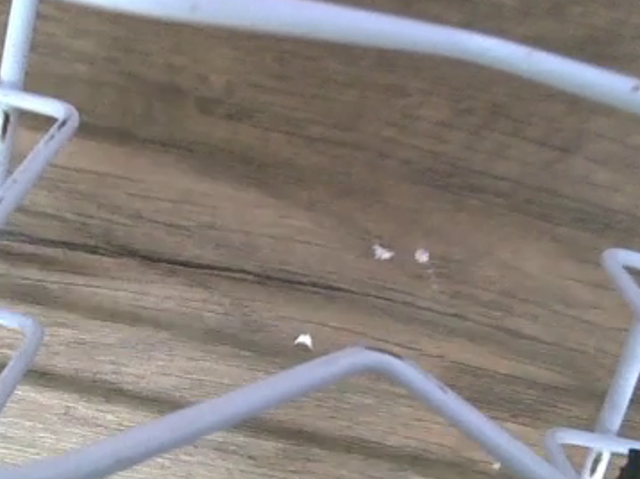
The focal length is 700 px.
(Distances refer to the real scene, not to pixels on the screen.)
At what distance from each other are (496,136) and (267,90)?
4.7 cm

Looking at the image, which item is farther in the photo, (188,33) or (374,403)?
(374,403)

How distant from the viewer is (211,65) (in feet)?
0.44

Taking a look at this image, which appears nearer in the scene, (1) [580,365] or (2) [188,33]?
(2) [188,33]

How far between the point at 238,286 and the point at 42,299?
4.1cm

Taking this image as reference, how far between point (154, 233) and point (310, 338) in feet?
0.13

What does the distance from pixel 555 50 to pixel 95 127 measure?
9.2 cm

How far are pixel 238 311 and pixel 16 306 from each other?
4.6cm

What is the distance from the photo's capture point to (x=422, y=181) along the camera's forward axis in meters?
0.14

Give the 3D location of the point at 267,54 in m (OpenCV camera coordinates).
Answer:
(-0.010, -0.036, 0.135)

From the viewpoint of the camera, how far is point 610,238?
15.0 cm

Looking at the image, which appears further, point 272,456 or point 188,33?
point 272,456

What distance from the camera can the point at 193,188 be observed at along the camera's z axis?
139mm

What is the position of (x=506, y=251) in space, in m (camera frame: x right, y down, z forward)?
(0.039, 0.002, 0.148)

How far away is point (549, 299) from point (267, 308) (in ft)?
0.20

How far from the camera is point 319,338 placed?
148mm

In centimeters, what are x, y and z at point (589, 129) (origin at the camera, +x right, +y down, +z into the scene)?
(5.4, -2.2, 14.5)

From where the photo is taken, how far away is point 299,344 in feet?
0.48

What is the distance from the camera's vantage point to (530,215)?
147 millimetres

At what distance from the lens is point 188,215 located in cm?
14.0

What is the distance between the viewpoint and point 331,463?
15.4cm
